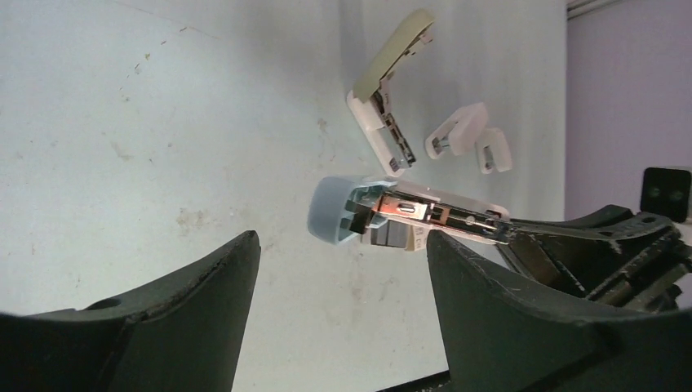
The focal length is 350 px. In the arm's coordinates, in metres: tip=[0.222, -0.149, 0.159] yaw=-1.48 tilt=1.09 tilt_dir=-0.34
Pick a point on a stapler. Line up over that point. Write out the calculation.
Stapler: at (368, 100)
Where the gripper would land: (333, 237)
Error right in the image ≈ 0.127 m
Error up in the image ≈ 0.120 m
Image right, in the arm's axes = (cos(yaw), sin(yaw)) = (cos(-1.48), sin(-1.48)) = (0.091, -0.996)
Image up, in the arm's axes = (-sin(yaw), cos(yaw)) = (0.996, 0.091)
Move = error right × image right + error up × image up = 0.127 × (0.091, -0.996) + 0.120 × (0.996, 0.091) = (0.131, -0.116) m
Goal = tip + move = (0.222, -0.149) + (0.131, -0.116) = (0.353, -0.265) m
Distance to move = √(0.131² + (-0.116)²) = 0.175 m
Lined up to begin with (within 0.02 m)? 0.175 ≥ 0.02, so no
